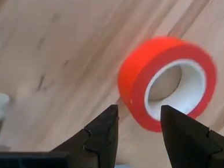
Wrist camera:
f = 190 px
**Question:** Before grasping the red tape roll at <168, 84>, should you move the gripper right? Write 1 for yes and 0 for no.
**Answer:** 1

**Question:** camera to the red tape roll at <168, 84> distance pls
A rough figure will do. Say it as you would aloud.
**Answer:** fifteen centimetres

